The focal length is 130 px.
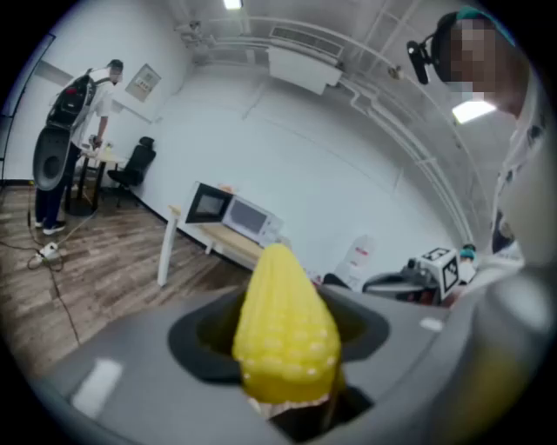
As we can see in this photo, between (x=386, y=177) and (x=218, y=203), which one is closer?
(x=218, y=203)

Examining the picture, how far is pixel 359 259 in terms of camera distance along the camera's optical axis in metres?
1.587

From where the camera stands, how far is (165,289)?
0.851 m

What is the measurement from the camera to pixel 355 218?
1.762 m

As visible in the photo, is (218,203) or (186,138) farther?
(186,138)

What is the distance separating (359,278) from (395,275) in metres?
1.696

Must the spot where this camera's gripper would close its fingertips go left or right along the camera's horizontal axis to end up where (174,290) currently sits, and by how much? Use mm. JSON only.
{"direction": "left", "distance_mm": 941}

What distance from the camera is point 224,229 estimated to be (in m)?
0.884

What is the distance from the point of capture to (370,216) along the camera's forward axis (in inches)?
69.45

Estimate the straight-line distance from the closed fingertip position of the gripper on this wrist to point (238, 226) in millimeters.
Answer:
890

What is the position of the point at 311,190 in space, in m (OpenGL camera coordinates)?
(0.424, 0.436, -1.716)

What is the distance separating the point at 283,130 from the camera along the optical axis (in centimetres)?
164.3

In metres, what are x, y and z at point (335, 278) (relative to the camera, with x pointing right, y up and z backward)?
(0.492, -0.492, -1.056)

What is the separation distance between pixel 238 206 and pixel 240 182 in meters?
0.895

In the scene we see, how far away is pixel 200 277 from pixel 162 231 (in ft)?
3.344

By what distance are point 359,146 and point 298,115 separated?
1.048 metres

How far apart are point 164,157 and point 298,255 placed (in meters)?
2.655

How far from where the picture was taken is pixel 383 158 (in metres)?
1.701

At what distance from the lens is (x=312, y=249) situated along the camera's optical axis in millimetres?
1782

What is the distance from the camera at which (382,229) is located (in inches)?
70.34

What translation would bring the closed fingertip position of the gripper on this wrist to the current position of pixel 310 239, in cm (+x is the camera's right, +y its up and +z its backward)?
(41.2, -17.5, -165.9)

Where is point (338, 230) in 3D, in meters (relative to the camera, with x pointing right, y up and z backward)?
(0.829, -0.112, -1.770)

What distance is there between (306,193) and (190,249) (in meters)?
1.784

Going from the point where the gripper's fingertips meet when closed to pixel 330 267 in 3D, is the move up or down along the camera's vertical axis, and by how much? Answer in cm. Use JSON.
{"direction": "down", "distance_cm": 60.5}

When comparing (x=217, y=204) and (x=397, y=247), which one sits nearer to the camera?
(x=217, y=204)
